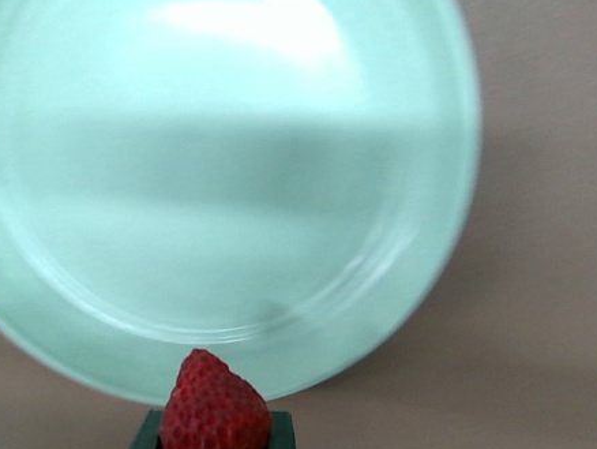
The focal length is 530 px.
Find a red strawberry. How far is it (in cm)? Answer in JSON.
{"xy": [214, 421], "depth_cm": 13.3}
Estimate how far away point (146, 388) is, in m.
0.212
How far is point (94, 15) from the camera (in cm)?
18.8
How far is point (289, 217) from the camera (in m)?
0.203
